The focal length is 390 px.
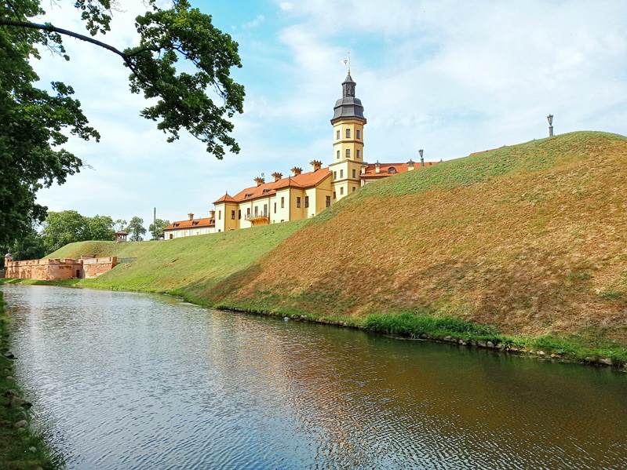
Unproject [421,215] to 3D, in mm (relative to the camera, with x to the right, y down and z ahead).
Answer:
(9454, -1709, 33728)

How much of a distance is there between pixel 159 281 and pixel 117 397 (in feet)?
158

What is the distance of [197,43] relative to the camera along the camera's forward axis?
9.20 meters

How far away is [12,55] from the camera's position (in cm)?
1177

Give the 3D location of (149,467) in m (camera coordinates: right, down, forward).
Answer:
(-2.55, 3.61, 6.00)

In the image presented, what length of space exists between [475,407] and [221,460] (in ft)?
18.7

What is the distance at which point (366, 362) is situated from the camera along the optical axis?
13025 mm

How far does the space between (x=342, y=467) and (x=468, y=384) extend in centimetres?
582

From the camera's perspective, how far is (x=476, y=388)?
10.1m

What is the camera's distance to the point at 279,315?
25.2 m

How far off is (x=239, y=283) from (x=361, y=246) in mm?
11653

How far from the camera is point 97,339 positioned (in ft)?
55.9

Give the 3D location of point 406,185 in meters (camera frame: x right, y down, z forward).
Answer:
(10.23, -5.46, 42.67)

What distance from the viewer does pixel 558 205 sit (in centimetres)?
2512

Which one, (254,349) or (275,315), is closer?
(254,349)

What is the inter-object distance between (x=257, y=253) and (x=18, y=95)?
1419 inches

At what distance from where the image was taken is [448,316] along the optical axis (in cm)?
1837

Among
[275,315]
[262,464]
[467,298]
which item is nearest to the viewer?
[262,464]

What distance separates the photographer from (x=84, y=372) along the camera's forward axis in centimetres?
1146

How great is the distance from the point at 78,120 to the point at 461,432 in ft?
41.1

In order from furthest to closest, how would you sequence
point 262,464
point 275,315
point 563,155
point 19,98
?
1. point 563,155
2. point 275,315
3. point 19,98
4. point 262,464

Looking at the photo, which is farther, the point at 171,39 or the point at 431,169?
the point at 431,169

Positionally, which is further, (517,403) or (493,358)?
(493,358)
